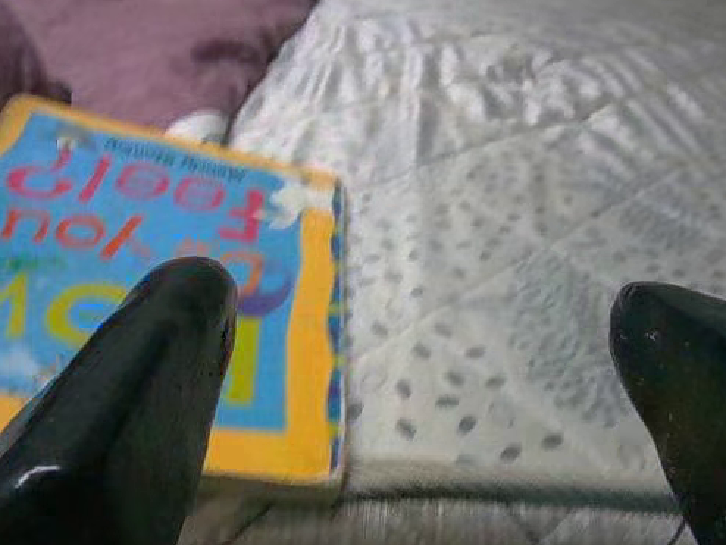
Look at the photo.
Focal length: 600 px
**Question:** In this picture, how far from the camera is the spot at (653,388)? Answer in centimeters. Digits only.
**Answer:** 8.8

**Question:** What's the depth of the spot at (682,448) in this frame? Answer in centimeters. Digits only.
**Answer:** 7.9

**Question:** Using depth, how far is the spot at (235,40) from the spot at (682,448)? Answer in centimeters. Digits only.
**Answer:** 44.1

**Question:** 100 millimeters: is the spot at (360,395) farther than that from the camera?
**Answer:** Yes

